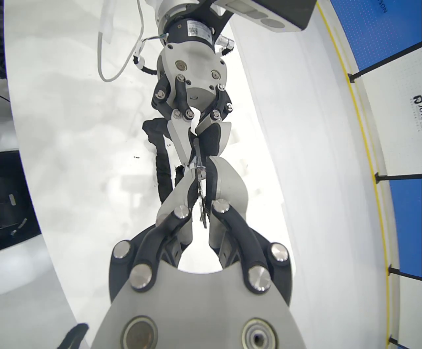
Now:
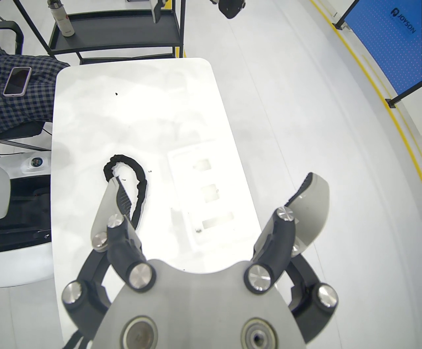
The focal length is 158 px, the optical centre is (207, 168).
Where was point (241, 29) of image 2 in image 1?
out of view
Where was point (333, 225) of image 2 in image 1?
[300, 185]
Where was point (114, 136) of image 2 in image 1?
[111, 95]
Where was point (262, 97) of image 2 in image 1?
[247, 58]
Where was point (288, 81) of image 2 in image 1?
[271, 43]
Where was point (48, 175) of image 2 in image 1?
[0, 152]
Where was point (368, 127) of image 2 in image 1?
[332, 99]
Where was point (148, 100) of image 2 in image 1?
[152, 45]
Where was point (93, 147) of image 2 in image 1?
[81, 111]
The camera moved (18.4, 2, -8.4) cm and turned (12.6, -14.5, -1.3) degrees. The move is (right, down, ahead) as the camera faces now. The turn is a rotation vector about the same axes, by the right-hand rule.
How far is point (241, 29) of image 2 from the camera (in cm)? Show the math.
Same point in image 1: out of view, so can't triangulate
Depth by eye ~ 161.8 cm
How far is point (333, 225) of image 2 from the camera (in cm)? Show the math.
Same point in image 1: (300, 185)
Lens distortion: too large to triangulate
Depth by eye ~ 117.9 cm
